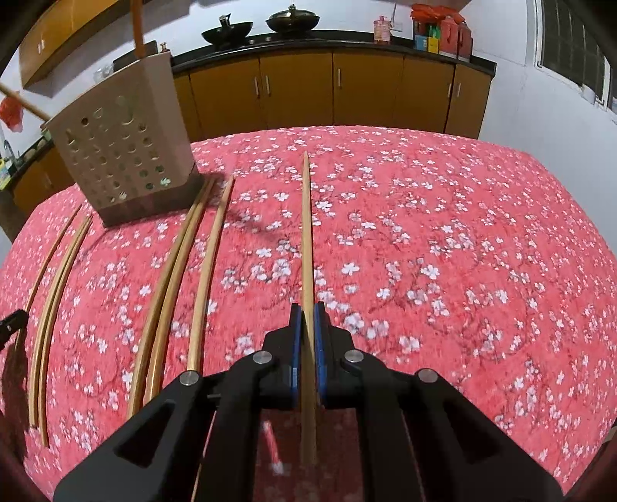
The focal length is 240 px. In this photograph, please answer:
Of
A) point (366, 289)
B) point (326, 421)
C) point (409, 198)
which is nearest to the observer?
point (326, 421)

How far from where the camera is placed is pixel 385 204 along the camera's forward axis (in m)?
0.192

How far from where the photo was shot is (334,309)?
13.2cm

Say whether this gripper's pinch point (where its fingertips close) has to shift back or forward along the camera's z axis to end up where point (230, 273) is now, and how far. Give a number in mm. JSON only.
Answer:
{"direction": "forward", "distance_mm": 22}

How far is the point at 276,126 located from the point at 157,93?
1.243 metres

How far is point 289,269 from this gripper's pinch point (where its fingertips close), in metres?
0.036

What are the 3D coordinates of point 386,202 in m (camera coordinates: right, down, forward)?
(0.067, -0.042, 0.195)

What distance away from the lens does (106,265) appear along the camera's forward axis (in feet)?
0.522

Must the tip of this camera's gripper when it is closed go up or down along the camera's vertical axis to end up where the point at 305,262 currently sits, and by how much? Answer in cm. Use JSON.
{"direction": "up", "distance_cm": 2.9}

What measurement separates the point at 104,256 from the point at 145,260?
0.063 m

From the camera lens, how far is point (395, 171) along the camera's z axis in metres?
0.229

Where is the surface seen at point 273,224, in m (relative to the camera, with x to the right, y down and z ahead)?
(-0.027, -0.020, 0.181)

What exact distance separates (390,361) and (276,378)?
7.1cm

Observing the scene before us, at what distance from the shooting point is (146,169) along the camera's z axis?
164mm

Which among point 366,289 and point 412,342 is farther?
point 366,289

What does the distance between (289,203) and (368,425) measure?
0.174 metres

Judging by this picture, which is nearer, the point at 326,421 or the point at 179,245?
the point at 326,421

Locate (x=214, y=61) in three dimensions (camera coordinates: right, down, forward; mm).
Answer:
(-479, -963, 856)

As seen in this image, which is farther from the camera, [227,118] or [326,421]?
[227,118]

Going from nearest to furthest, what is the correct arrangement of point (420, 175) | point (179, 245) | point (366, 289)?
point (366, 289)
point (179, 245)
point (420, 175)

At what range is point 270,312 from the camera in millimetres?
133

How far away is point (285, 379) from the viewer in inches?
2.58

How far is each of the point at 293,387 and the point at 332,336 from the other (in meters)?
0.030

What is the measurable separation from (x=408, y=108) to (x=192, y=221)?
58.98 inches

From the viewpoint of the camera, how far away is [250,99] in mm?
1066

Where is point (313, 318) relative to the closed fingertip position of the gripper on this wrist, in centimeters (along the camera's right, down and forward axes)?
(0.2, -0.3, -1.4)

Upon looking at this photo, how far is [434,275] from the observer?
143 mm
